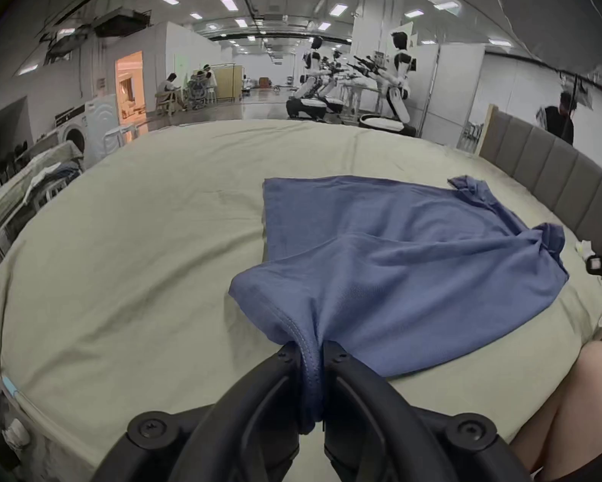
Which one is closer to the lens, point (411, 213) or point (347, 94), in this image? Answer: Point (411, 213).
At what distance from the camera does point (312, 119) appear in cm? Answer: 352.6 cm.
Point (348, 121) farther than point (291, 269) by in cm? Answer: 347.7 cm.
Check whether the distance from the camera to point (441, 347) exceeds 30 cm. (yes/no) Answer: No.
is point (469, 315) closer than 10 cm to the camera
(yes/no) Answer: No.
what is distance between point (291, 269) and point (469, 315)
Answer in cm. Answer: 18.5 cm.
